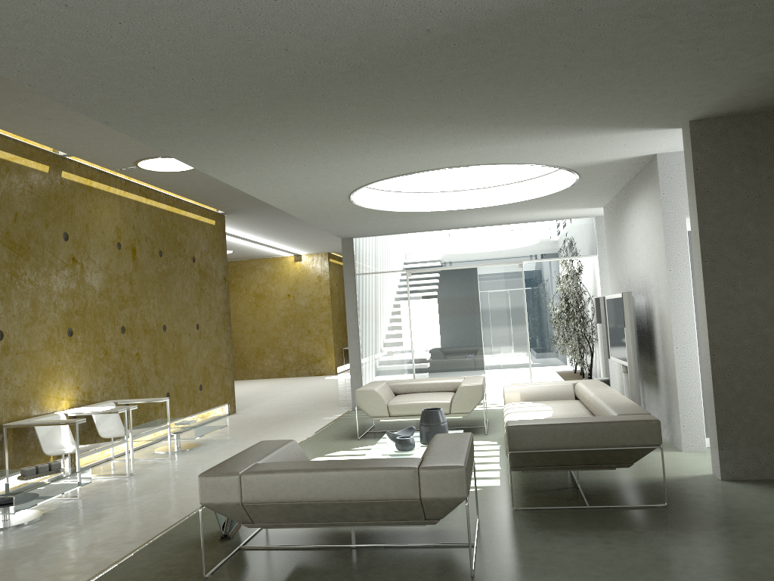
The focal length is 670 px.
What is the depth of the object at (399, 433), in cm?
630.0
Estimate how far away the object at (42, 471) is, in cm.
535.7
